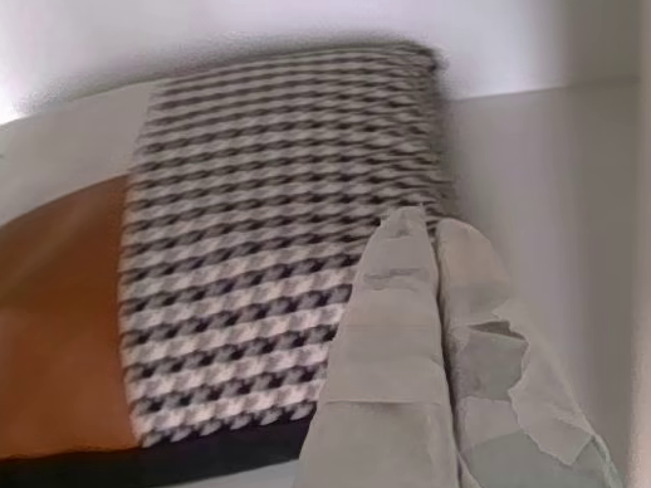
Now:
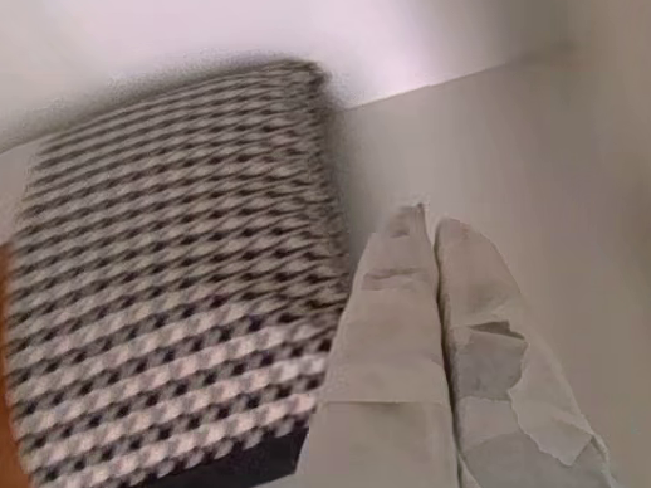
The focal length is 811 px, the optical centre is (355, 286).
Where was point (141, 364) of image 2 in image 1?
[262, 310]
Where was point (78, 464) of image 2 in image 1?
[183, 400]
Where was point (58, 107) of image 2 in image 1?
[176, 53]
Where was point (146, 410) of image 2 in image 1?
[260, 357]
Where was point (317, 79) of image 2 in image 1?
[434, 65]
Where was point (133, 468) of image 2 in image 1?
[238, 412]
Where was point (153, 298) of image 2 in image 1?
[281, 249]
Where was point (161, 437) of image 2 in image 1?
[272, 385]
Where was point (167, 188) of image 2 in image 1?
[293, 145]
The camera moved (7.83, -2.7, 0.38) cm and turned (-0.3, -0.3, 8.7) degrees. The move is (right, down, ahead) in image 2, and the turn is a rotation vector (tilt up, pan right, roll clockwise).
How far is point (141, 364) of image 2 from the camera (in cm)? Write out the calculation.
In image 1: (262, 310)
Lens distortion: small
With the camera's turn undone = (262, 310) rotated by (0.3, 0.3, -8.7) degrees = (271, 319)
Parallax in x = 271 - 141 = 130 px
Pixels from centre = 271 - 355 = -84 px
Depth = (focal length · move right - pixels from centre · move ahead) / parallax = (811 · 7.83 - (-84) · 0.38) / 130 = (6350.13 - (-31.92)) / 130 = 6382.05 / 130 = 49.1 cm
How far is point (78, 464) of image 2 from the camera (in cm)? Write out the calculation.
In image 1: (183, 400)
Lens distortion: small
With the camera's turn undone = (183, 400) rotated by (0.3, 0.3, -8.7) degrees = (206, 420)
Parallax in x = 206 - 78 = 128 px
Pixels from centre = 206 - 355 = -149 px
Depth = (focal length · move right - pixels from centre · move ahead) / parallax = (811 · 7.83 - (-149) · 0.38) / 128 = (6350.13 - (-56.62)) / 128 = 6406.75 / 128 = 50.1 cm
